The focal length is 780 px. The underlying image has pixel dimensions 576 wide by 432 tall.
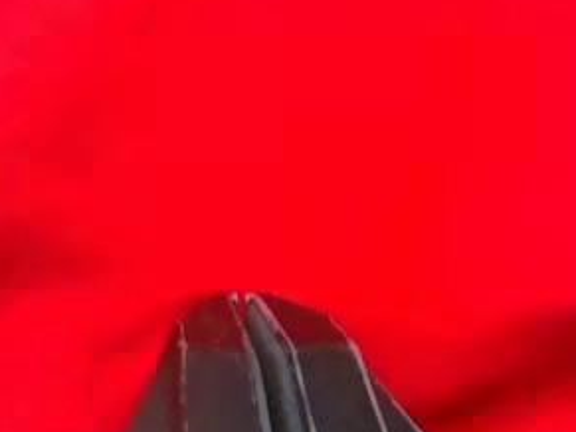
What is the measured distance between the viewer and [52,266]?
89 mm

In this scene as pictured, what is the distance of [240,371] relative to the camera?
0.072 metres

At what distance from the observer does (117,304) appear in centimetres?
9.0

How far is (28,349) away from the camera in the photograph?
0.276ft

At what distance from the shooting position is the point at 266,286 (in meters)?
0.097

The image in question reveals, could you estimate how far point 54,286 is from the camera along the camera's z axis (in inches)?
3.49

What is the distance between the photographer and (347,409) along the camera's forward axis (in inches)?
2.74

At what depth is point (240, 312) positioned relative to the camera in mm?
84

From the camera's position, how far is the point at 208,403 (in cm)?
6.7
